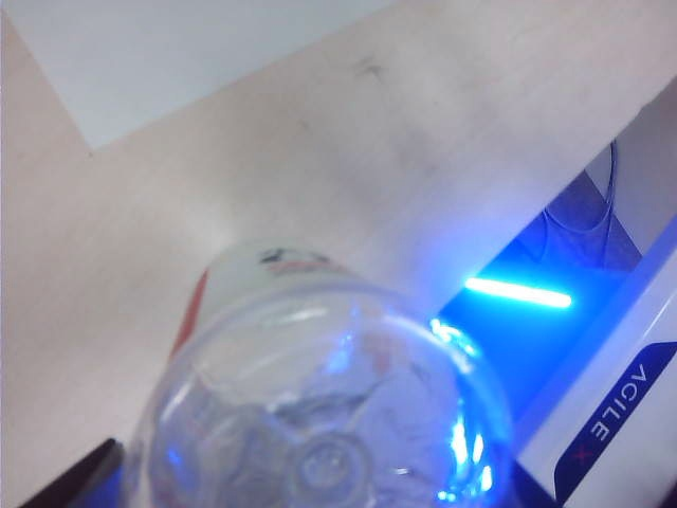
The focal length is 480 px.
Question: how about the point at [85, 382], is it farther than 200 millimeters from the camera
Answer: yes

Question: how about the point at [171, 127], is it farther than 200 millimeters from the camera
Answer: yes

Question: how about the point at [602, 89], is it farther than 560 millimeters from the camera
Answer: no

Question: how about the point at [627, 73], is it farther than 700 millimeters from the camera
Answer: no

